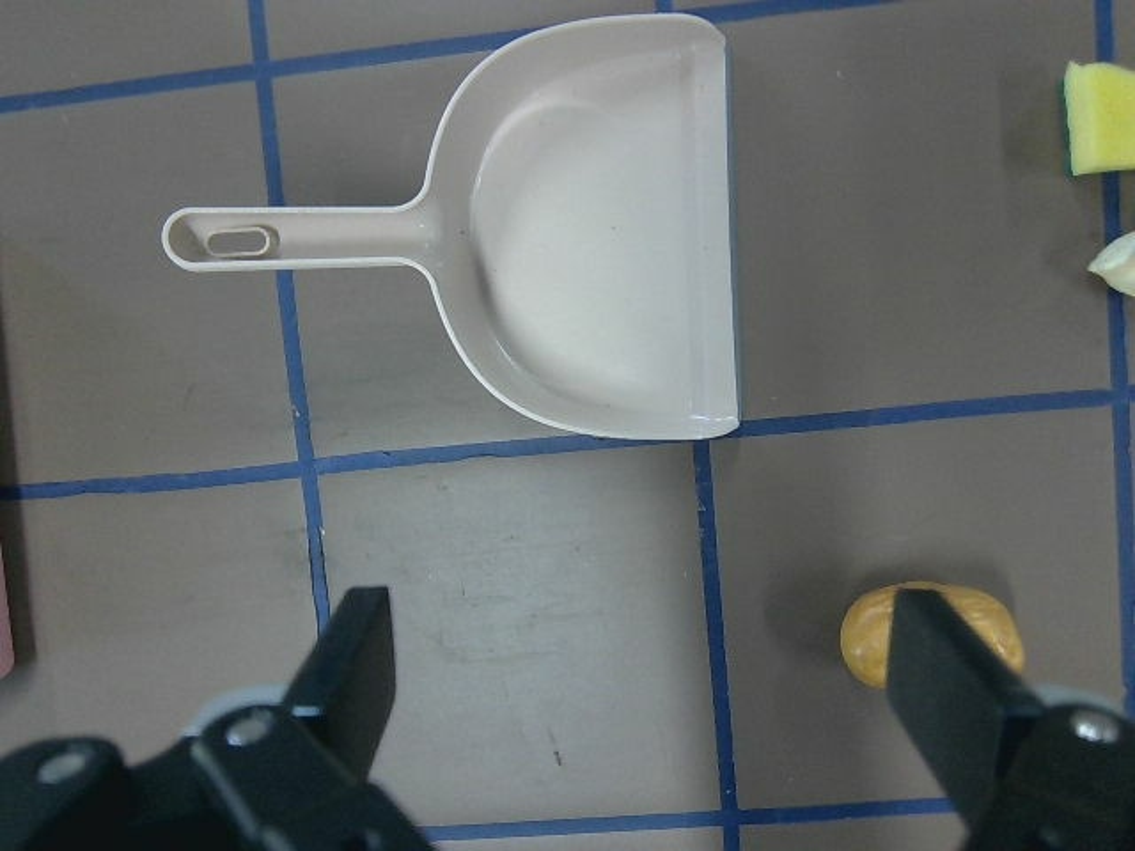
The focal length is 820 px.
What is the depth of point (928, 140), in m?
0.487
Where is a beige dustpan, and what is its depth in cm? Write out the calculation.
Pixel: (587, 304)
Edges: (164, 246), (729, 225)
Size in the image = √((729 - 164)² + (246 - 225)²) = 565 px
True size ≈ 31.7 cm
Depth = focal length × true size / size in the image = 820 × 31.7 / 565 = 46.0 cm
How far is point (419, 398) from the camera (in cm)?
50.5
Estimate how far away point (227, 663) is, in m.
0.506
